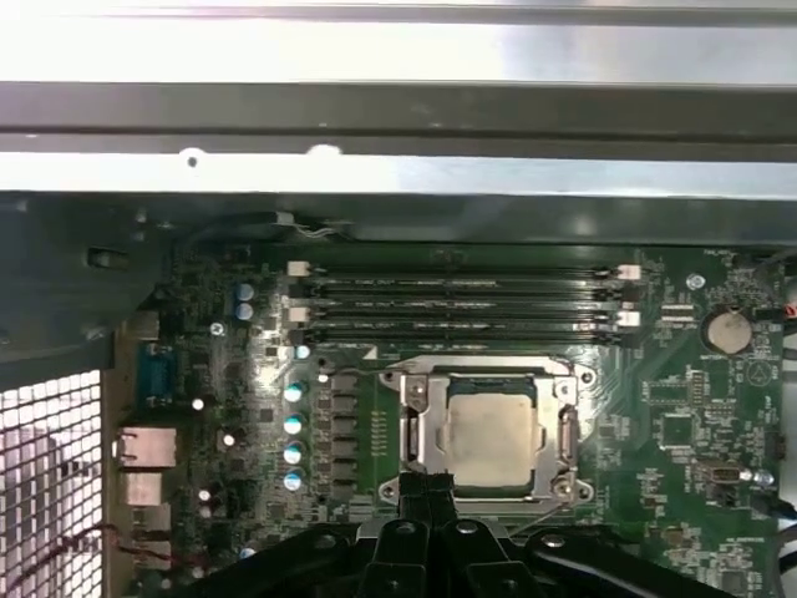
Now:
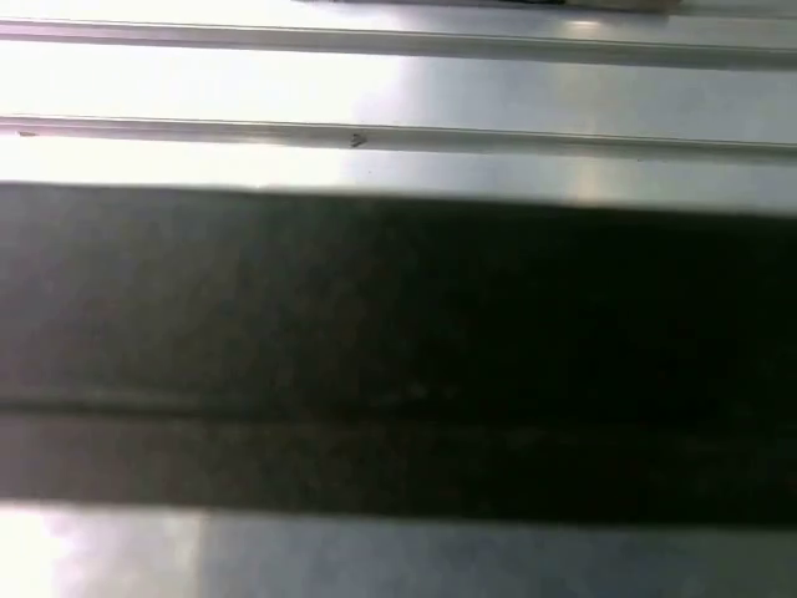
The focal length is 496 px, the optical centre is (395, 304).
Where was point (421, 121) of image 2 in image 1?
[501, 76]
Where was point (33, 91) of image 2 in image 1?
[204, 62]
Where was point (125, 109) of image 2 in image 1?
[274, 73]
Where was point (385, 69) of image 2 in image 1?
[473, 35]
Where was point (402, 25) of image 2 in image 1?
[485, 0]
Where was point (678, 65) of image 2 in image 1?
[698, 25]
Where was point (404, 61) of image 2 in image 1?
[487, 29]
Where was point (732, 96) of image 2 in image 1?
[741, 48]
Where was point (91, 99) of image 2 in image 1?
[248, 66]
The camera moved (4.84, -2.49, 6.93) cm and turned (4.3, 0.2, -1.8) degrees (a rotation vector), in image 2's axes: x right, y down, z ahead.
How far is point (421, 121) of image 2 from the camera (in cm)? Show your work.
In image 1: (501, 76)
Lens distortion: small
Without the rotation = (501, 76) rotated by (-4.3, -0.2, 1.8) degrees = (502, 123)
Shift in x = 502 - 421 = 81 px
Pixels from centre = 502 - 395 = 107 px
Depth = (focal length · move right - pixels from centre · move ahead) / shift = (496 · 4.84 - 107 · 6.93) / 81 = (2400.64 - 741.51) / 81 = 1659.13 / 81 = 20.5 cm
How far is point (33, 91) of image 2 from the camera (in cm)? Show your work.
In image 1: (204, 62)
Lens distortion: small
Without the rotation = (204, 62) rotated by (-4.3, -0.2, 1.8) degrees = (215, 101)
Shift in x = 215 - 33 = 182 px
Pixels from centre = 215 - 395 = -180 px
Depth = (focal length · move right - pixels from centre · move ahead) / shift = (496 · 4.84 - (-180) · 6.93) / 182 = (2400.64 - (-1247.4)) / 182 = 3648.04 / 182 = 20.0 cm
